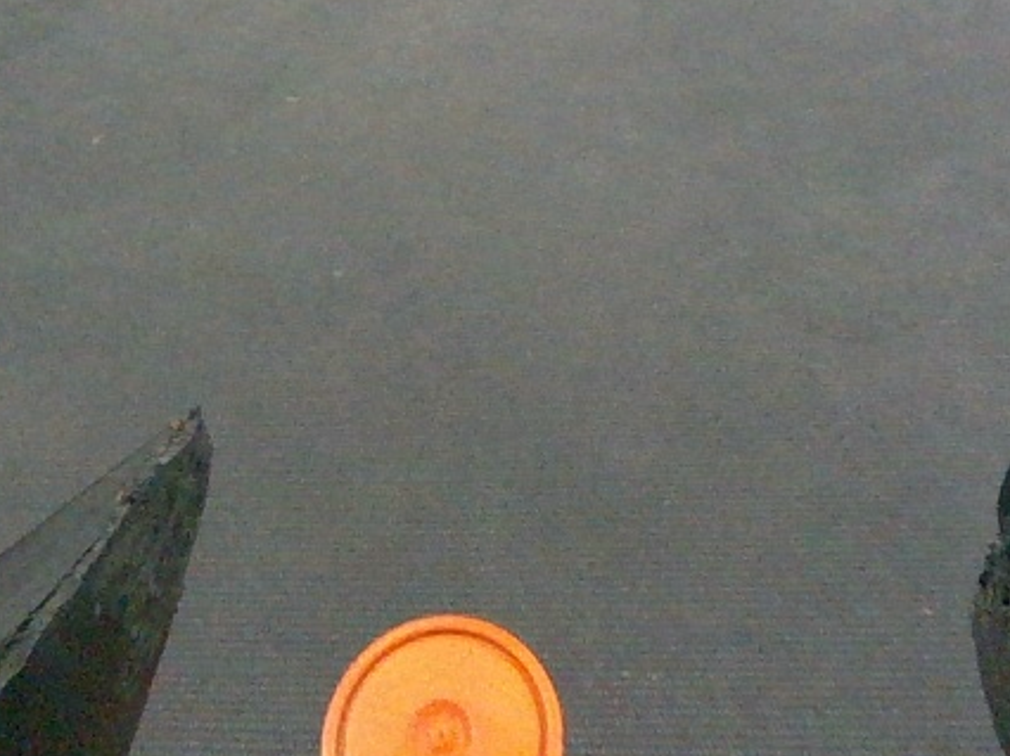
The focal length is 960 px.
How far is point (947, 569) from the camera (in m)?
0.276
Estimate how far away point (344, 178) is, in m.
0.453
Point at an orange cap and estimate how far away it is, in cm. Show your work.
Pixel: (444, 705)
Edge pixels: (330, 702), (558, 702)
Size in pixels = 558 - 330 = 228 px
True size ≈ 4.2 cm
Depth = focal length × true size / size in pixels = 960 × 4.2 / 228 = 17.7 cm
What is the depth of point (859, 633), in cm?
26.3
